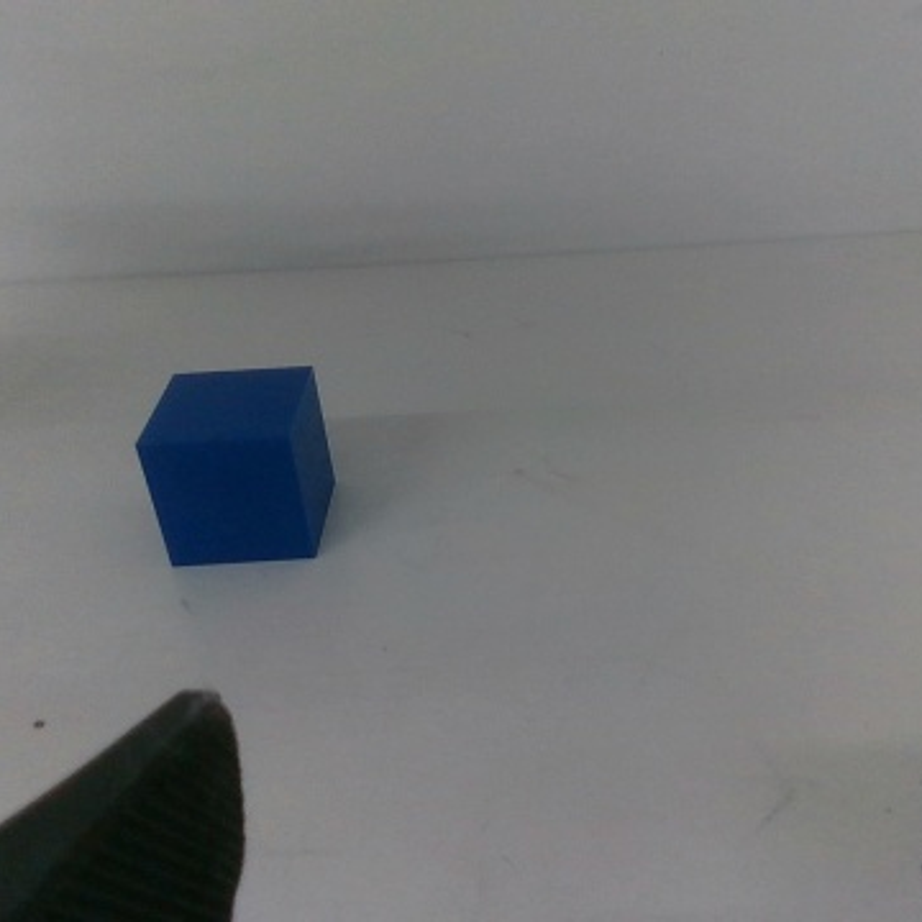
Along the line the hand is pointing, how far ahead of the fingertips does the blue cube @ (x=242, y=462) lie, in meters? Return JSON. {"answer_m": 0.258}
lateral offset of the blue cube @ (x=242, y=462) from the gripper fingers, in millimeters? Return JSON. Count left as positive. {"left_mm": 103}
